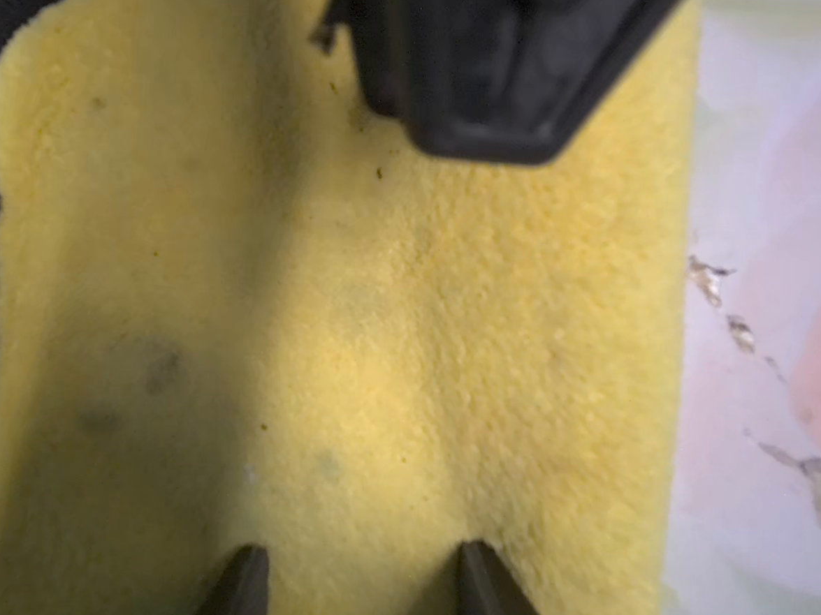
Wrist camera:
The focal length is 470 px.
The separation between the fingertips and the dishcloth seen at column 323, row 310 measures 4.5 cm.
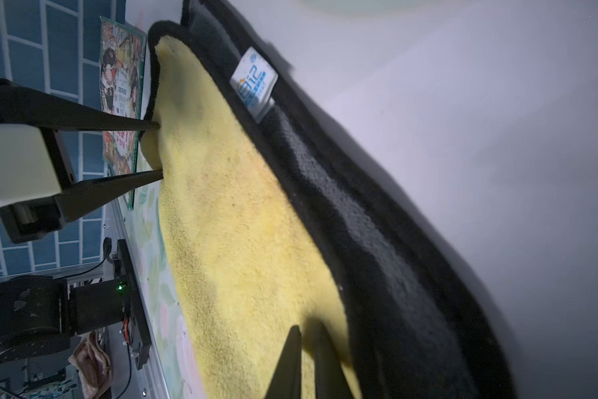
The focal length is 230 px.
The separation between the fingertips and the small label seen at column 253, row 87 measures 11.0 cm.
